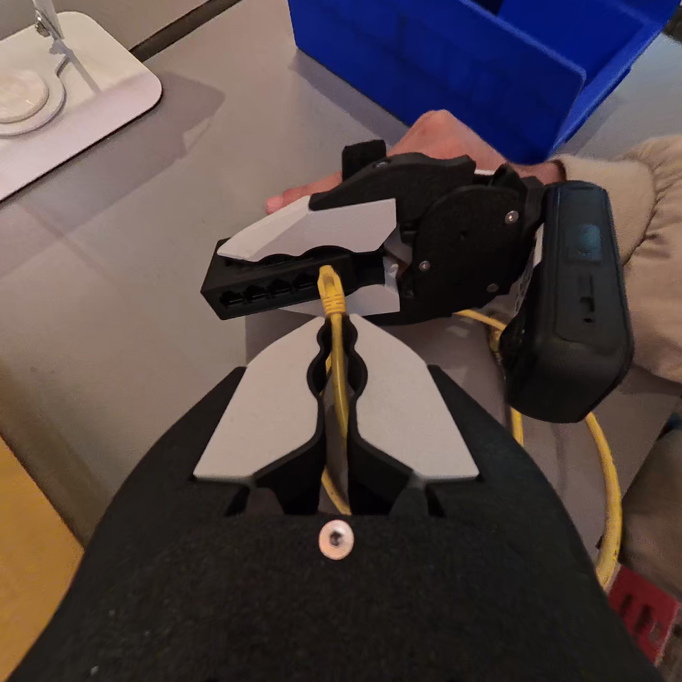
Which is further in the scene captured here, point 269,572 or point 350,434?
point 350,434

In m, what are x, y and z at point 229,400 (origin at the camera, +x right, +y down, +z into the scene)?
(-0.032, 0.017, 0.082)

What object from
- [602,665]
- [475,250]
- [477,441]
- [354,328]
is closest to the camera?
[602,665]

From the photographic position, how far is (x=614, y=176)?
16.8 cm

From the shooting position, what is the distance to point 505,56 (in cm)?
18.7

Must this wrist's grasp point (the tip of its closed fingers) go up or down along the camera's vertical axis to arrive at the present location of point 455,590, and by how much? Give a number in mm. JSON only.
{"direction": "down", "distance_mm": 48}

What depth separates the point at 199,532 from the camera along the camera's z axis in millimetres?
50

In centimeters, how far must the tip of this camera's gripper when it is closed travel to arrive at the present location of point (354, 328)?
2.9

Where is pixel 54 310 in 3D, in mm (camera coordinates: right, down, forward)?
(-227, -24, 227)

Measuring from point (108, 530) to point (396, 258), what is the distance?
0.169 meters

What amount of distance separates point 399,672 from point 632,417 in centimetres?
28.7

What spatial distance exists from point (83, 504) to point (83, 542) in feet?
0.076

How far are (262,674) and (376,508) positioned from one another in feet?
0.599

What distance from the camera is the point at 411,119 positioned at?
276mm

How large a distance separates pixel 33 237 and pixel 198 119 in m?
0.180

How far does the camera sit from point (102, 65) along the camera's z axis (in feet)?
0.936

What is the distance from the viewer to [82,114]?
0.270 meters

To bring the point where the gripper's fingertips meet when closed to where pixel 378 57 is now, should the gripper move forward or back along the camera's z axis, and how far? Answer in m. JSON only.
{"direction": "forward", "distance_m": 0.107}

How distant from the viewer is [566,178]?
7.37 inches

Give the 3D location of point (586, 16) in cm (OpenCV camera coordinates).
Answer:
(23.9, -31.6, 27.8)

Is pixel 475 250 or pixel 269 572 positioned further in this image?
pixel 475 250

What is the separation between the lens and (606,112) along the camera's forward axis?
299 millimetres

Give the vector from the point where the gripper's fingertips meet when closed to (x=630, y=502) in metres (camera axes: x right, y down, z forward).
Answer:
(0.252, 0.149, 0.105)

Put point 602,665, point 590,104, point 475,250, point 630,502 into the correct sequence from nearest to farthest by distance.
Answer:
point 602,665 → point 475,250 → point 590,104 → point 630,502

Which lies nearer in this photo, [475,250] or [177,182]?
[475,250]

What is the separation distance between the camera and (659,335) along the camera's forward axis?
0.625 ft

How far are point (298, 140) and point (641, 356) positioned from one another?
1.116 ft
